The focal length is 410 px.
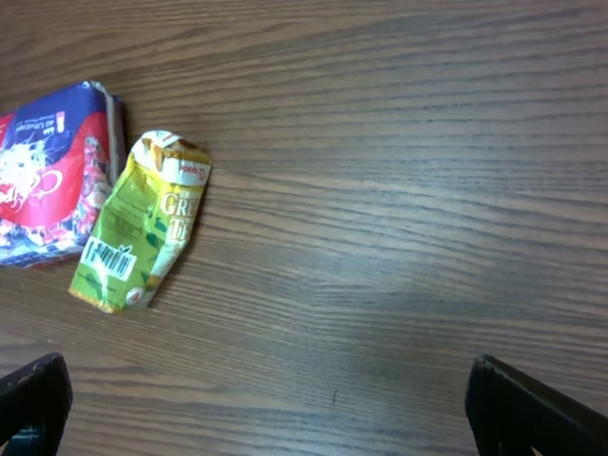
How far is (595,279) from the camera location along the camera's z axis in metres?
0.261

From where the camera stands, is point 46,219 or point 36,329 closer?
point 46,219

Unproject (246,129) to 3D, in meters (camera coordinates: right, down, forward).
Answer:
(-0.045, -0.077, 0.318)

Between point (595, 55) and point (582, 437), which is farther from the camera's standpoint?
point (595, 55)

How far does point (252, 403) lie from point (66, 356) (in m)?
0.173

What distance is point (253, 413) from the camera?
299 mm

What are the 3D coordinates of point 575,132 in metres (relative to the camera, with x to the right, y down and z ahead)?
(0.168, -0.059, 0.269)

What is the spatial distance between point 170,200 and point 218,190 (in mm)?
43

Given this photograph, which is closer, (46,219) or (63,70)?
(46,219)

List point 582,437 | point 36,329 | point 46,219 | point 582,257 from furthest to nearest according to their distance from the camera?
1. point 36,329
2. point 46,219
3. point 582,257
4. point 582,437

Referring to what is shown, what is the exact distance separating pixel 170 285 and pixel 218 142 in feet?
0.396

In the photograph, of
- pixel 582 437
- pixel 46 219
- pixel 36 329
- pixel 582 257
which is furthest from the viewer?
pixel 36 329

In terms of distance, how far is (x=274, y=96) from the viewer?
0.315m

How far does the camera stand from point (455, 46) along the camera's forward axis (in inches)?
11.36

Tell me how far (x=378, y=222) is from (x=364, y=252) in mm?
23

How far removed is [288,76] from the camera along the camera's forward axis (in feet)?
1.028

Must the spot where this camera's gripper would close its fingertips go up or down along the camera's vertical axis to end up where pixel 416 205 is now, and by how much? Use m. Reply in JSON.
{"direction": "up", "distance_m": 0.049}

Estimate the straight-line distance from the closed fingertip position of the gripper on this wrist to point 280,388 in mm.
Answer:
218

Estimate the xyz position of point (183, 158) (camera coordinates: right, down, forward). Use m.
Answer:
(-0.086, -0.049, 0.285)

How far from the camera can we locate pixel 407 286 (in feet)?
0.929

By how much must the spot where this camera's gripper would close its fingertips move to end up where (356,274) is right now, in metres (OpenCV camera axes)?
(0.045, -0.002, 0.197)

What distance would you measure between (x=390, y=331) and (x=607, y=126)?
183 mm

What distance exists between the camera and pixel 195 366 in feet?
1.023

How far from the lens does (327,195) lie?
300mm

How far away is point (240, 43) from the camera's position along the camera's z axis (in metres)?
0.324

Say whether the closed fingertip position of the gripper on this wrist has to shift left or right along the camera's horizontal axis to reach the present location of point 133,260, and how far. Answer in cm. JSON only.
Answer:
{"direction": "left", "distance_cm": 11.2}

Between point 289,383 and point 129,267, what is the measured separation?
0.140 meters
